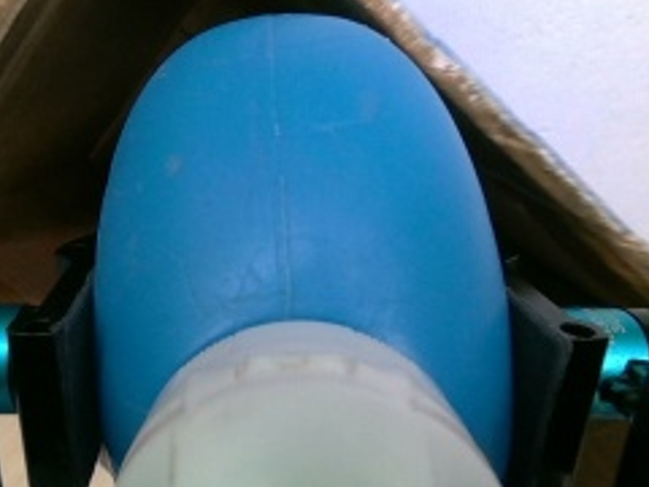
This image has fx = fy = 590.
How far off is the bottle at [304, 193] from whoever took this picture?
82 millimeters
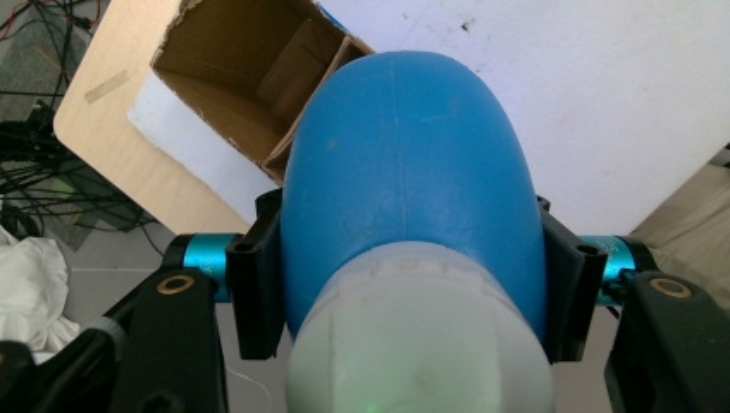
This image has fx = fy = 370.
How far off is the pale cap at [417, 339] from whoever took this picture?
51 millimeters
